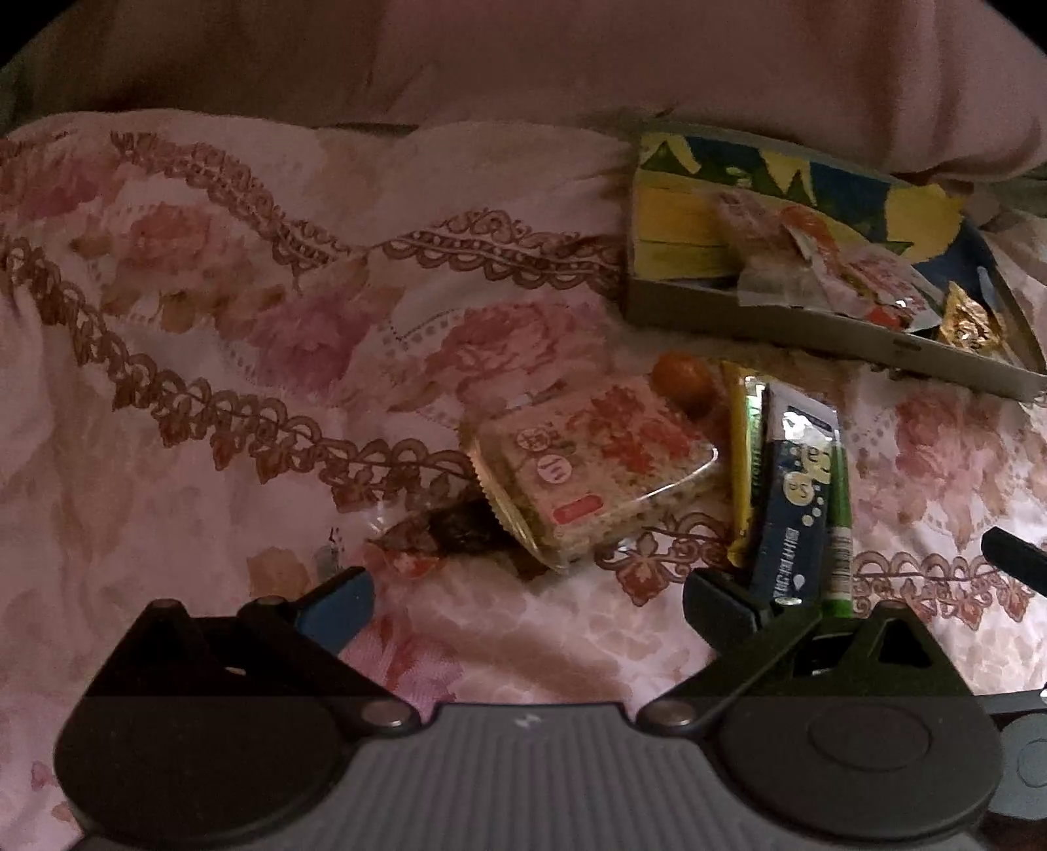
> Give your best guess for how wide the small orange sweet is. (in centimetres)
3.7
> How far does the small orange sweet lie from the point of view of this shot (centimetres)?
24.3
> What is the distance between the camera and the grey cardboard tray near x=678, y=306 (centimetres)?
26.3
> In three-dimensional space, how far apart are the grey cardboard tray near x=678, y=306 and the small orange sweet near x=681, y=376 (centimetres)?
5.0
